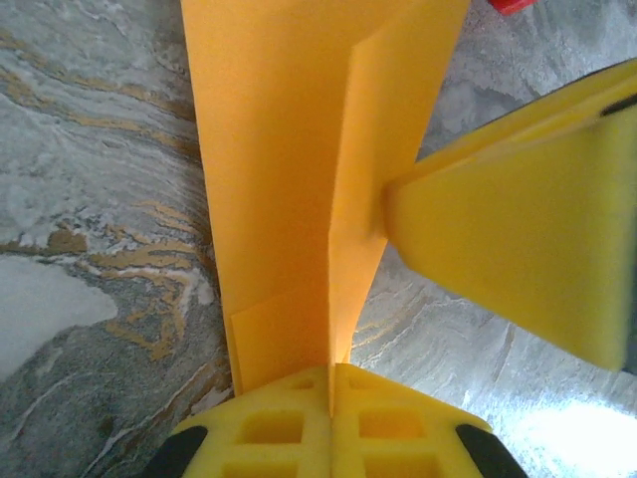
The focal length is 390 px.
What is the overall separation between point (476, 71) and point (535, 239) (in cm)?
11.1

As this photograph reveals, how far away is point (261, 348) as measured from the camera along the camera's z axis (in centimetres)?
8.5

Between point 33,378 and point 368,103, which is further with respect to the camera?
point 368,103

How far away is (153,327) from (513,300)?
0.064 meters

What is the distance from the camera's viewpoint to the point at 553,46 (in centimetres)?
18.6

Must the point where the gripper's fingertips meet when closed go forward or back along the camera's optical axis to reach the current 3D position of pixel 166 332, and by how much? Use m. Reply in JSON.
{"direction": "back", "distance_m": 0.018}

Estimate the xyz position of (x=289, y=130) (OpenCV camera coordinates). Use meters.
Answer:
(-0.008, -0.025, 0.088)

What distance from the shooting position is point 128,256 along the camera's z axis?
0.234 feet

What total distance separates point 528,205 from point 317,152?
0.166 feet

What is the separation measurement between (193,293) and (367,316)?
49mm

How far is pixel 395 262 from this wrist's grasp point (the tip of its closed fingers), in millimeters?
41

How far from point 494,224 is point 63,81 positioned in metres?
0.076

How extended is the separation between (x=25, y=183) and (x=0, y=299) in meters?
0.019

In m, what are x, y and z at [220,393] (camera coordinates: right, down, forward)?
(-0.021, 0.032, 0.081)

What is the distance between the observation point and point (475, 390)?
0.136m

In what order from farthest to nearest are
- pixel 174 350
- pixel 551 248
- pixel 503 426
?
pixel 503 426
pixel 174 350
pixel 551 248

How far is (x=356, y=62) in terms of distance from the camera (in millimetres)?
104

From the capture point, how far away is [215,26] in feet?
0.261

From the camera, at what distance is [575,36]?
20.3 centimetres

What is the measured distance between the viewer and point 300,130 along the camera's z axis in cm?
9.0

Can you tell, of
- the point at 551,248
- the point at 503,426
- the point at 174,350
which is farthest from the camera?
the point at 503,426

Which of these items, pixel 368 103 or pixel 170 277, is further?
pixel 368 103

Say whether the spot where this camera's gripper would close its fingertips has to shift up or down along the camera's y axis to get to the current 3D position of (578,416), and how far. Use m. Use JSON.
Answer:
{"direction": "down", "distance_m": 0.052}

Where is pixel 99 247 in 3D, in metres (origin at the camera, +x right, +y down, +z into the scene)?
(-0.040, 0.001, 0.069)

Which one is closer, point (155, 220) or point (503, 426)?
point (155, 220)

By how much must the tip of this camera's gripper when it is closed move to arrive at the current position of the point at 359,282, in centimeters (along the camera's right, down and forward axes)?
(0.8, -2.4, 0.8)

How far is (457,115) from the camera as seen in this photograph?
0.136 m
